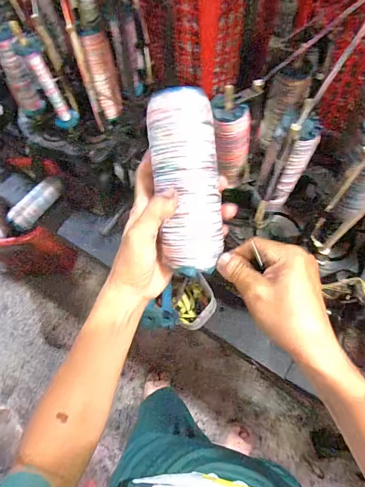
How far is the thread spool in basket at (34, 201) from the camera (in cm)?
76.0
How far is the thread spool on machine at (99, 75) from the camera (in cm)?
54.2
